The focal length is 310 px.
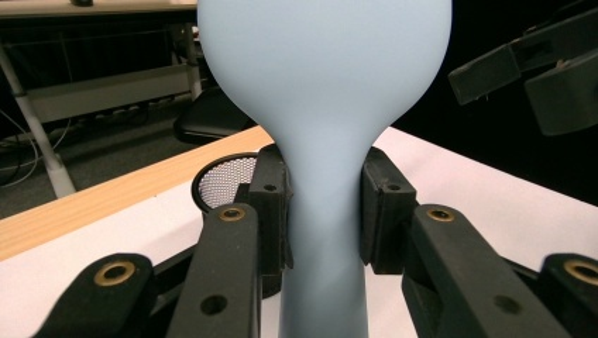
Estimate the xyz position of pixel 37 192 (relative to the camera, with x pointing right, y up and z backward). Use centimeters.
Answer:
(-113.6, -10.0, -131.8)

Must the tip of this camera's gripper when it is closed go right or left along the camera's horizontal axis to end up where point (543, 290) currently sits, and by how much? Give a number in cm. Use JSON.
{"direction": "right", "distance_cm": 3.9}

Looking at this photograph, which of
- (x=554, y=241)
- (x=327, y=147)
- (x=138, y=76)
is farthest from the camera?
(x=138, y=76)

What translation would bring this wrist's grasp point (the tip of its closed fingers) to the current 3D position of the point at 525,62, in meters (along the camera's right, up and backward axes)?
(0.128, 0.067, -0.074)

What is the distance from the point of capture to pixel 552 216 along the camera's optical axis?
377 mm

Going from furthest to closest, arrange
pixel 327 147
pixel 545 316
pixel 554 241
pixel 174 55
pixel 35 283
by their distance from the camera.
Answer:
pixel 174 55 > pixel 554 241 > pixel 35 283 > pixel 327 147 > pixel 545 316

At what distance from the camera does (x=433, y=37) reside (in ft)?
0.251

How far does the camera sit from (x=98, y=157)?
156.0cm

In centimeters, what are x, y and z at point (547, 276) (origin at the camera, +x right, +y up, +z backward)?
(4.9, -2.1, -6.0)

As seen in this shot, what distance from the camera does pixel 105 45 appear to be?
1.537 meters

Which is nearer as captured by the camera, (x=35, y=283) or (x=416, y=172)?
(x=35, y=283)

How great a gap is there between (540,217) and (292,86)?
0.426 m

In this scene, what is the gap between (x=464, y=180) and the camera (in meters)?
0.432

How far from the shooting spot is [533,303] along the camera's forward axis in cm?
4.7

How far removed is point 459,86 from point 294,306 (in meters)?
0.185

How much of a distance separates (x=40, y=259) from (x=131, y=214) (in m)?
0.087

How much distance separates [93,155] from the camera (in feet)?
5.137

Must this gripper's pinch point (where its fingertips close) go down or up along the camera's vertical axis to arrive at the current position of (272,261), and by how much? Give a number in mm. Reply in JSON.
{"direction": "down", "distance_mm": 23}

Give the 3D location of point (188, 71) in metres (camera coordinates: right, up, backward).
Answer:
(-0.600, 0.533, -1.655)

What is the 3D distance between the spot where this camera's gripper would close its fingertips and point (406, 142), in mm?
440

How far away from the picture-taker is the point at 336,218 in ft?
0.298

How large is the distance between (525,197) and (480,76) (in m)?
0.297

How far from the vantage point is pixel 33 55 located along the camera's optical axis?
4.280 ft

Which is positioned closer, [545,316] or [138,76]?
[545,316]

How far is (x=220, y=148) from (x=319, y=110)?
446 millimetres

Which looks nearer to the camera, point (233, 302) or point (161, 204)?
point (233, 302)

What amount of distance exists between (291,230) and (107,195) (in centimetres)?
39.4
